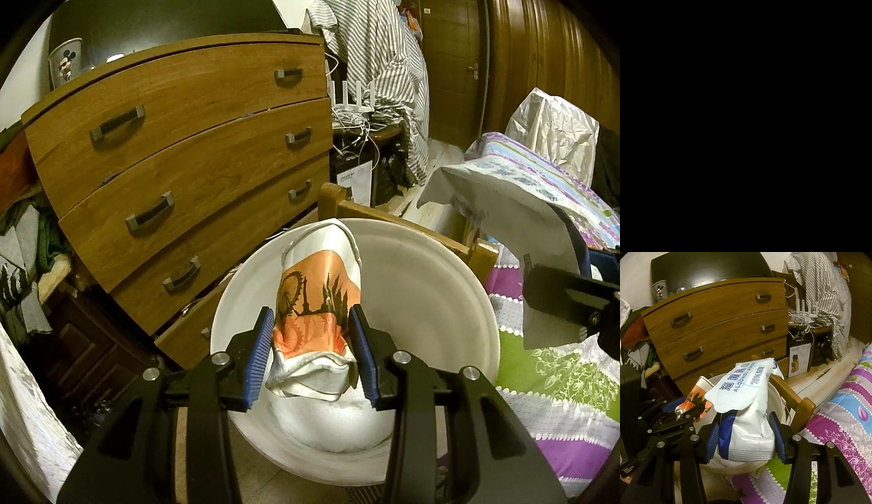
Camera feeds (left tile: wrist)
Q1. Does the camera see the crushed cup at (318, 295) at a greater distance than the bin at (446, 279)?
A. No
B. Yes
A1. A.

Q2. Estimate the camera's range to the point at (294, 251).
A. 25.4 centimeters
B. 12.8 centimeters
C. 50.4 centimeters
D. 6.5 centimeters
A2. B.

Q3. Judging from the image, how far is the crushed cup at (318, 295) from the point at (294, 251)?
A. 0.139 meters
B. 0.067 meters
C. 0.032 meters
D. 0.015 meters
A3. C.

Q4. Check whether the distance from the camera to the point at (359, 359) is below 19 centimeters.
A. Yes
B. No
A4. A.

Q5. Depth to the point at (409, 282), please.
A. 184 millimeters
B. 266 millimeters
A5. B.

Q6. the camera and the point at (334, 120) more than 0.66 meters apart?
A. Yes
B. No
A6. A.

